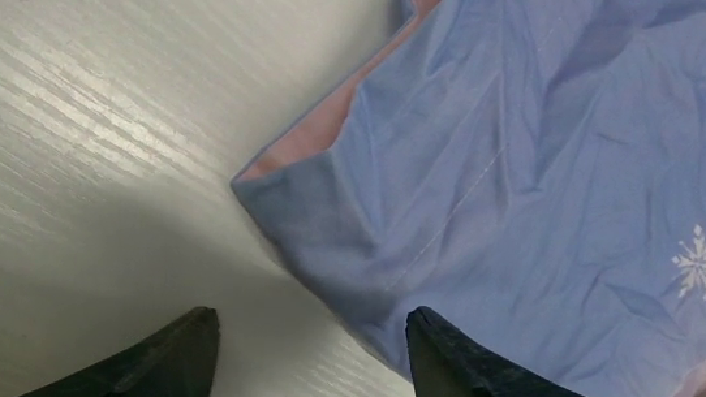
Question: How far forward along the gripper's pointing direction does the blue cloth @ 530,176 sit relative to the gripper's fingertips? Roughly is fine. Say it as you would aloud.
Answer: six centimetres

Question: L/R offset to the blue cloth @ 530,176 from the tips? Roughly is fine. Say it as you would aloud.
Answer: right by eight centimetres

